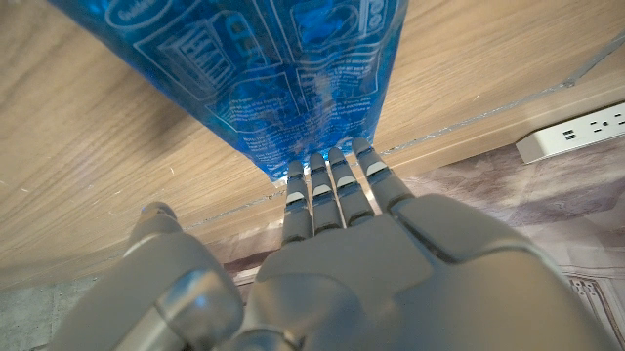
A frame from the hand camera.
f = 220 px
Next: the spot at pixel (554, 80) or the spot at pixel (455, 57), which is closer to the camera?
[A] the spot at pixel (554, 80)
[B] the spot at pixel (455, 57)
[B] the spot at pixel (455, 57)

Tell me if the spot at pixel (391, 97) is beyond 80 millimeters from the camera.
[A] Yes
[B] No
[A] Yes

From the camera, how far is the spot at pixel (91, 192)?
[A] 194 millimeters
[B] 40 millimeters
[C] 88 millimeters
[A] 194 millimeters

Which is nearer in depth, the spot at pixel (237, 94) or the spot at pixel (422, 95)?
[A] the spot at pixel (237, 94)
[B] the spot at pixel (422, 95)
[A] the spot at pixel (237, 94)

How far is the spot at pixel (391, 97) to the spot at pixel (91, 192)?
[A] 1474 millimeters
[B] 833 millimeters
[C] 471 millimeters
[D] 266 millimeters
[D] 266 millimeters

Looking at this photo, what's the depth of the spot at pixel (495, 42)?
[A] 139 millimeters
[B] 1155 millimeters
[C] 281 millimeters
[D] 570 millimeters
[A] 139 millimeters

